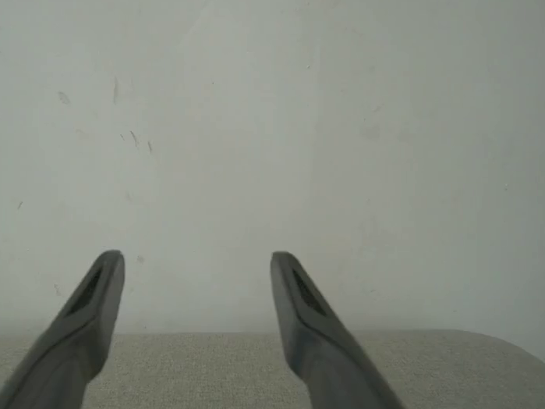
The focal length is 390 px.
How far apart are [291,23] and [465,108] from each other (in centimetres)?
22.9

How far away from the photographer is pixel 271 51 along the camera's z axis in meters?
0.44

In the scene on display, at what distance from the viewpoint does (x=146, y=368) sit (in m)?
0.35

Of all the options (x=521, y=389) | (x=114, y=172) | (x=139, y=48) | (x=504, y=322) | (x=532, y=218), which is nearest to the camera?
(x=521, y=389)

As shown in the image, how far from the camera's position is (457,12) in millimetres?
459

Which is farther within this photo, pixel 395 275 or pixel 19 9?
pixel 395 275

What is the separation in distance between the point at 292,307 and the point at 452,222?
0.51 m

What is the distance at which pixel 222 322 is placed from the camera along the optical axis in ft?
1.81

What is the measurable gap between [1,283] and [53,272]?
8.3cm

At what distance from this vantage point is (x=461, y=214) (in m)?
0.54

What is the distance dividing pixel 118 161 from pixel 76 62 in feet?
0.41

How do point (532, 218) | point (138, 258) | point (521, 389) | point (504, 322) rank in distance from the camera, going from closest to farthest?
point (521, 389), point (138, 258), point (532, 218), point (504, 322)

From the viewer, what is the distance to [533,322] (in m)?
0.62

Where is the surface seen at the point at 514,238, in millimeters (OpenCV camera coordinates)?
(315, 46, 565)

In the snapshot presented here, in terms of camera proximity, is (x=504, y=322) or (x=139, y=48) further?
(x=504, y=322)

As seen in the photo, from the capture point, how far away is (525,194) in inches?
21.44

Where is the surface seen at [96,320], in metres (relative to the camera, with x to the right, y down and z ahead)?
(-0.038, 0.025, 0.078)

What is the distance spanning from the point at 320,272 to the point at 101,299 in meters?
0.48

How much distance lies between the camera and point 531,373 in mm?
410

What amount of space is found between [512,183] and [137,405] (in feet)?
1.67

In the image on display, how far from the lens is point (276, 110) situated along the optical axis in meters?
0.46

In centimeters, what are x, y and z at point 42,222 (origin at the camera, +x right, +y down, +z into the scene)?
(-30.4, 2.4, 46.6)

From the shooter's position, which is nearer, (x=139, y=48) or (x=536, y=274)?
(x=139, y=48)
